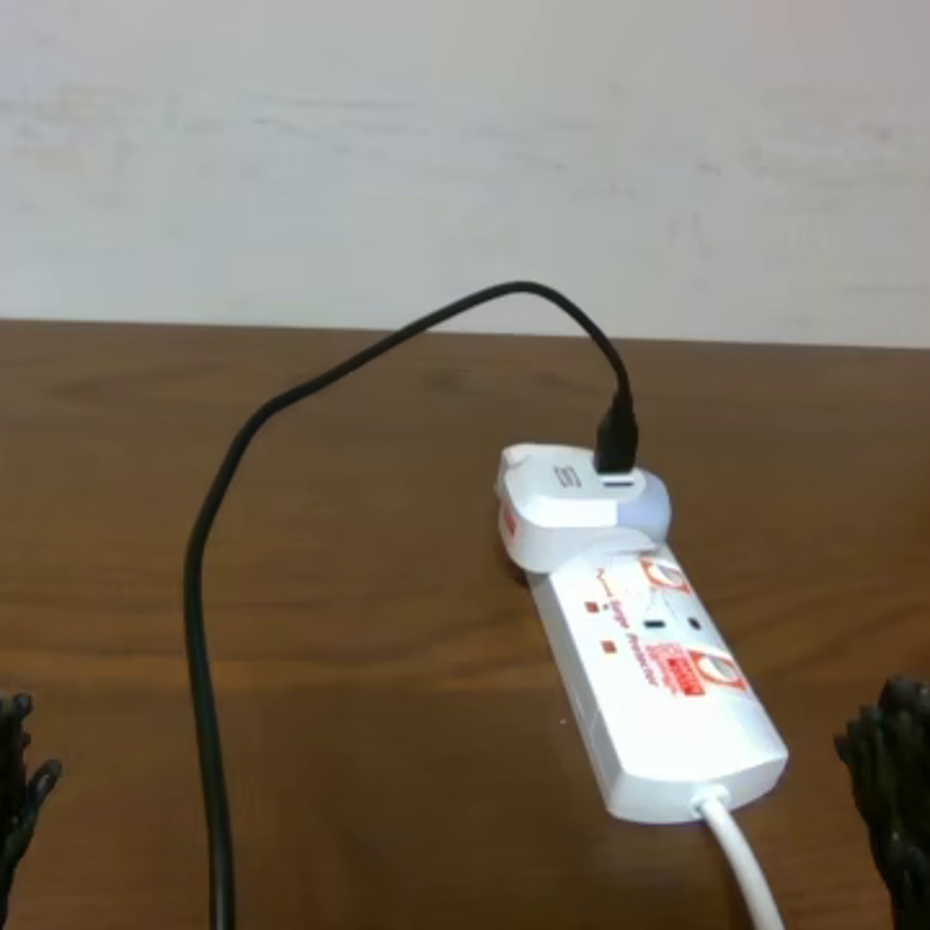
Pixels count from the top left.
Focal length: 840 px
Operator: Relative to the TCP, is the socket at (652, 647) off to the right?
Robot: yes
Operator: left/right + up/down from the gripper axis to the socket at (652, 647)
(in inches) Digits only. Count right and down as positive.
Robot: 3.3, 4.7
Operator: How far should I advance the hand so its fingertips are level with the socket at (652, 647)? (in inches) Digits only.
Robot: 7.2
